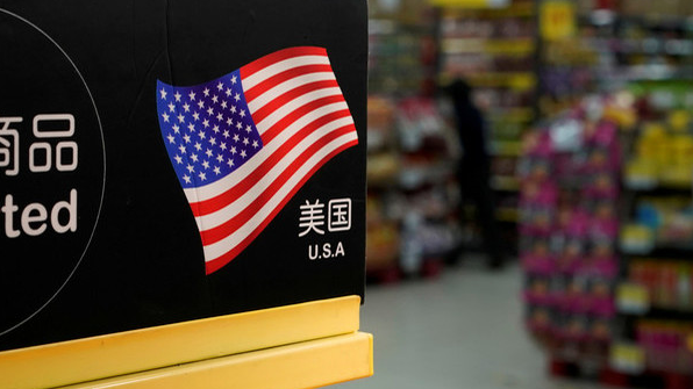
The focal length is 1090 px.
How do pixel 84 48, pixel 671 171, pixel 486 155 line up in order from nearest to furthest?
pixel 84 48
pixel 671 171
pixel 486 155

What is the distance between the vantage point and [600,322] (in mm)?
6131

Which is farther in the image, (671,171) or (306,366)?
(671,171)

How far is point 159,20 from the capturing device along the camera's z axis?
1300 mm

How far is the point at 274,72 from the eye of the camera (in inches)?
56.2

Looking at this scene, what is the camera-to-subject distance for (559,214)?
20.7 feet

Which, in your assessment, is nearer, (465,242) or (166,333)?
(166,333)

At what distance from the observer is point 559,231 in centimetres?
628

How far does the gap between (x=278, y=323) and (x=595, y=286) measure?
4897 millimetres

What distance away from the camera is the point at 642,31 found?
41.7ft

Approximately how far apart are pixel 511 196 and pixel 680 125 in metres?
5.54

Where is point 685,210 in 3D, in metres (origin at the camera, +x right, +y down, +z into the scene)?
(1.81, 0.09, 5.94)

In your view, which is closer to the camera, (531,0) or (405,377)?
(405,377)

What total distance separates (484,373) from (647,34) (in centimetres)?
749

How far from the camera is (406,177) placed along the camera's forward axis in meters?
9.86

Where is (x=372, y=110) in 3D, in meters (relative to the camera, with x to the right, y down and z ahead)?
(0.22, -0.72, 9.38)

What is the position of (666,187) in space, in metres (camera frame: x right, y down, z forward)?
(1.78, -0.04, 6.15)

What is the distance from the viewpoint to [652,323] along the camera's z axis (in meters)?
5.95

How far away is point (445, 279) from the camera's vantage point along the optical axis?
996 cm

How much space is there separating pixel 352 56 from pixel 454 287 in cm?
814

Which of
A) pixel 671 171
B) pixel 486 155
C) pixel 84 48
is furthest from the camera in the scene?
pixel 486 155

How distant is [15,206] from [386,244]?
8.40 meters

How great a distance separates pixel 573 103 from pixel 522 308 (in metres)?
3.41
